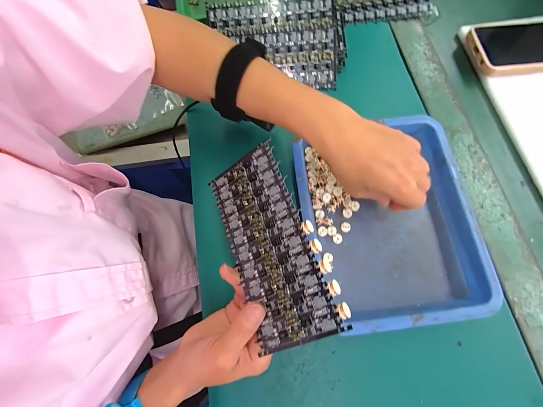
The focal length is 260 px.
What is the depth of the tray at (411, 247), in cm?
27.5
